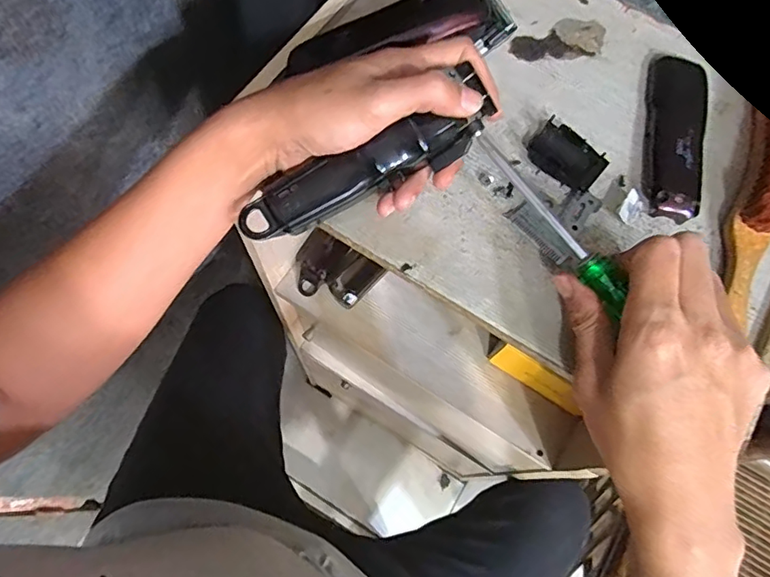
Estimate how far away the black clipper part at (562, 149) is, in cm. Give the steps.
Edge pixels: (534, 133), (594, 182)
True size ≈ 5.5 cm
Size in the image = √((594 - 534)² + (182 - 133)²) = 77 px
Focal length ≈ 530 px
Distance from the camera = focal length · true size / size in the image = 530 · 5.5 / 77 = 37.9 cm
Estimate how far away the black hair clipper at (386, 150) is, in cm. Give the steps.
Edge pixels: (250, 239), (485, 91)
True size ≈ 17.7 cm
Size in the image = √((485 - 250)² + (239 - 91)²) = 278 px
Distance from the camera = focal length · true size / size in the image = 530 · 17.7 / 278 = 33.7 cm
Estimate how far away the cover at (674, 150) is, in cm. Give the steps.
Edge pixels: (676, 56), (670, 219)
True size ≈ 11.9 cm
Size in the image = √((676 - 670)² + (219 - 56)²) = 163 px
Distance from the camera = focal length · true size / size in the image = 530 · 11.9 / 163 = 38.7 cm
